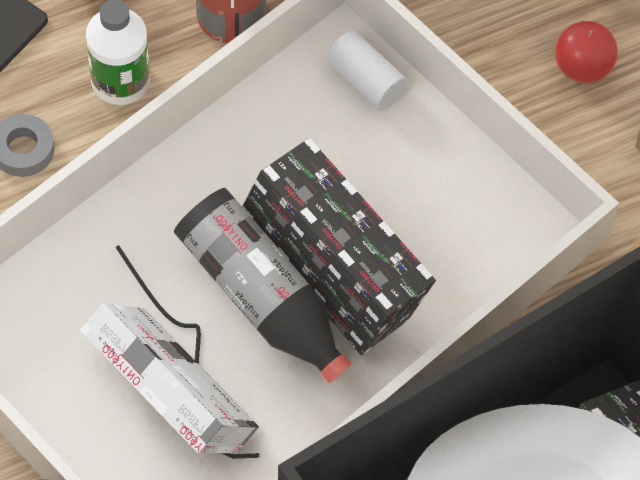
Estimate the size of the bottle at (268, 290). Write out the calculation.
True size ≈ 21.4 cm
Edges: (196, 206), (341, 374)
Apparent size = √((341 − 196)² + (374 − 206)²) = 222 px
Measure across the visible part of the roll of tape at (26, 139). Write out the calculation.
True size ≈ 6.7 cm
Edges: (26, 176), (27, 114)
Apparent size = √((27 − 26)² + (176 − 114)²) = 62 px
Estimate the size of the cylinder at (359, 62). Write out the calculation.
True size ≈ 8.9 cm
Edges: (336, 40), (397, 99)
Apparent size = √((397 − 336)² + (99 − 40)²) = 85 px
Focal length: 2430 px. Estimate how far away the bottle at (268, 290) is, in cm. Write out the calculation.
Depth = focal length × true size ÷ apparent size = 2430 × 21.4 ÷ 222 = 234.2 cm
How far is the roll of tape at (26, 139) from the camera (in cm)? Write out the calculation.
Depth = focal length × true size ÷ apparent size = 2430 × 6.7 ÷ 62 = 262.6 cm
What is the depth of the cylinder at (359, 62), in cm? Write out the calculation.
Depth = focal length × true size ÷ apparent size = 2430 × 8.9 ÷ 85 = 254.4 cm
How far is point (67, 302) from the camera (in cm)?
244.3
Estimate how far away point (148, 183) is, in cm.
250.8
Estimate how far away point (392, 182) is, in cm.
251.6
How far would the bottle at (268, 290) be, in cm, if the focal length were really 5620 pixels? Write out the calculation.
Depth = focal length × true size ÷ apparent size = 5620 × 21.4 ÷ 222 = 541.7 cm
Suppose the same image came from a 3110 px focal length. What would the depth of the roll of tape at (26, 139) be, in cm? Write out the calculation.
Depth = focal length × true size ÷ apparent size = 3110 × 6.7 ÷ 62 = 336.1 cm
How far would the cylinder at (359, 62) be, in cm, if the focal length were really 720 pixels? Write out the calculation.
Depth = focal length × true size ÷ apparent size = 720 × 8.9 ÷ 85 = 75.4 cm
